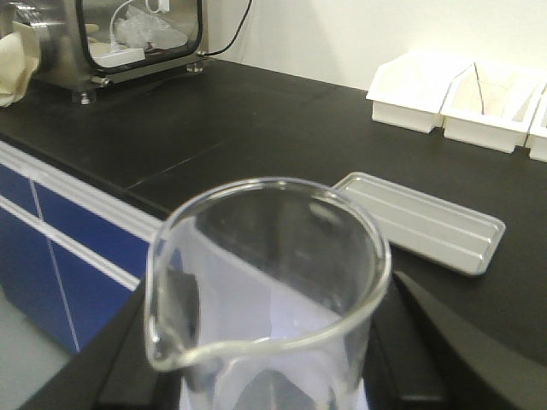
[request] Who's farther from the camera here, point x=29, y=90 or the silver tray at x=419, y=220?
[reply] Point x=29, y=90.
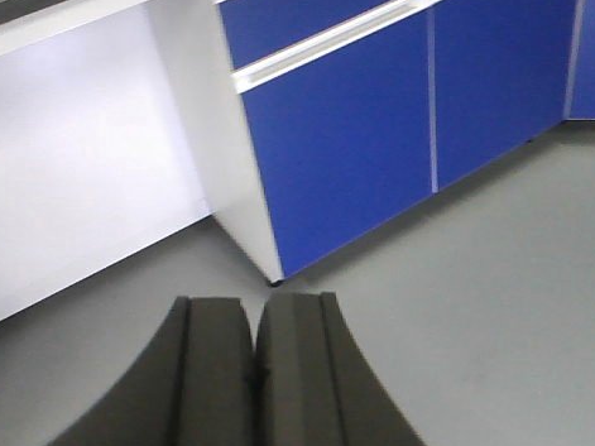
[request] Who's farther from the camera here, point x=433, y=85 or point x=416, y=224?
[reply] Point x=416, y=224.
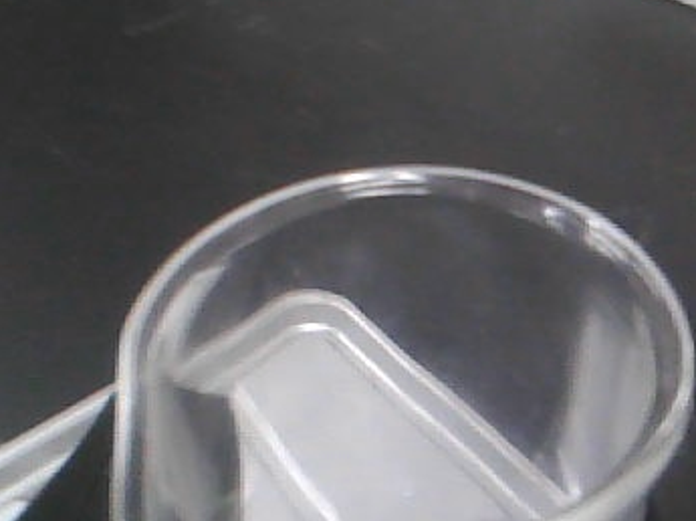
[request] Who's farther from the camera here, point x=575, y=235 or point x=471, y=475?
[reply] Point x=471, y=475.
